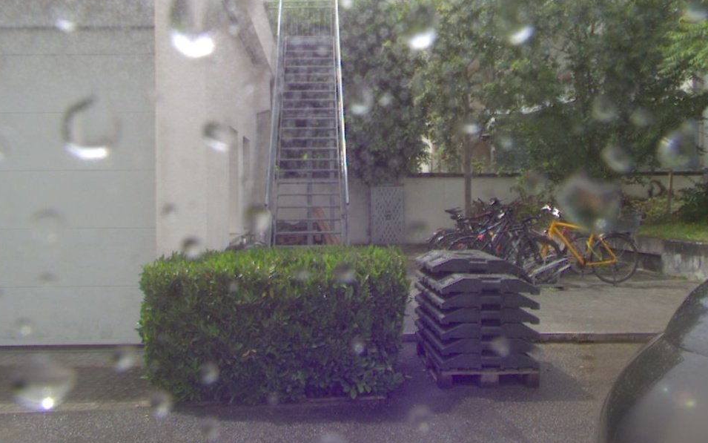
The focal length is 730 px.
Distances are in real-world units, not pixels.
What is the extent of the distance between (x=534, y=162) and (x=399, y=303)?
1124 cm

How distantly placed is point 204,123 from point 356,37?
1176cm

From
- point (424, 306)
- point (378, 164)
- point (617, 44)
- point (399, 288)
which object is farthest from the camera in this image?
point (378, 164)

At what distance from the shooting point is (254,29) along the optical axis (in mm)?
9729

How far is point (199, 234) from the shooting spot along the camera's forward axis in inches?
284

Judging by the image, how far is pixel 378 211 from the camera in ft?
59.2

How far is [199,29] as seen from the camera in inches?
282

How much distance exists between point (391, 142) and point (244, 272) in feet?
42.6

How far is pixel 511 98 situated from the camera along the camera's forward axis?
1343 cm

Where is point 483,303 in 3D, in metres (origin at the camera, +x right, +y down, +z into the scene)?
(1.00, 0.61, 5.73)

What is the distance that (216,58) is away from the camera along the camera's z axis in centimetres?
773

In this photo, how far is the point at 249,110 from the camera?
11473 millimetres

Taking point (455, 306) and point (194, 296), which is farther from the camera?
point (455, 306)

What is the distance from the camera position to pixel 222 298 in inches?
210

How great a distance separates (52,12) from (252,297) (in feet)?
14.6

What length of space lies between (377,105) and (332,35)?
2.04m

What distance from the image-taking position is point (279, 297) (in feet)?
17.3

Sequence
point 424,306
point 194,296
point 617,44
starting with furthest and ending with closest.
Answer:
point 617,44 > point 424,306 > point 194,296

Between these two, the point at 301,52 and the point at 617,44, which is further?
the point at 301,52

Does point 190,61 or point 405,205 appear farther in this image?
point 405,205

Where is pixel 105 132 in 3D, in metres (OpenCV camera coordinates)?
(-2.72, -0.94, 7.85)

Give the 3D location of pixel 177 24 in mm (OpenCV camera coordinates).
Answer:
(-1764, -1891, 7111)

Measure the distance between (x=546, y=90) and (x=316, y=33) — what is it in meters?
6.75
